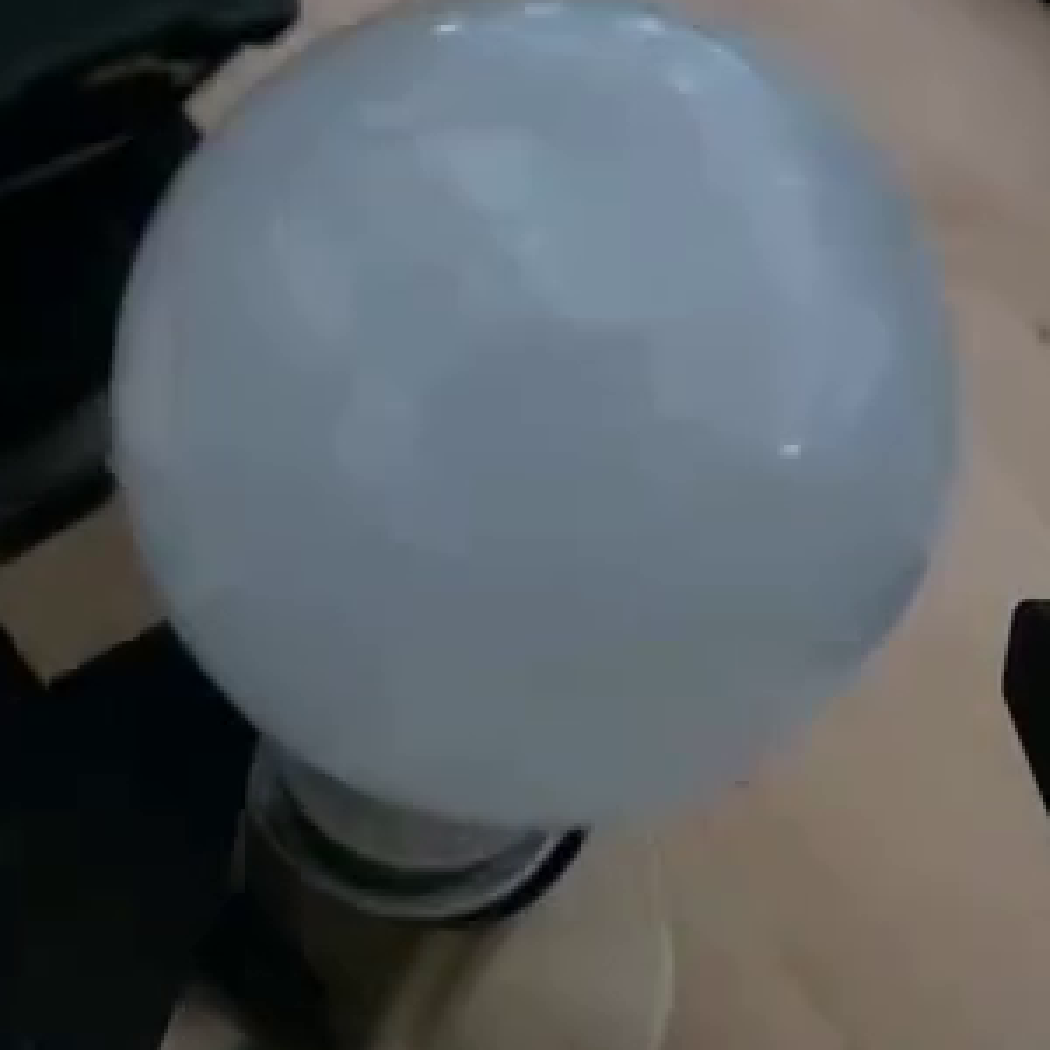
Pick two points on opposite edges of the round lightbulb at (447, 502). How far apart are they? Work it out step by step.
Real size: about 5.5 cm
Edges: (256, 726), (800, 91)
Apparent size = sqrt((800 - 256)^2 + (726 - 91)^2) = 836 px
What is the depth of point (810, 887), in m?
0.204
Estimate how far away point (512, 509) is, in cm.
6.8
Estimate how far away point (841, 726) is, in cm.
22.7
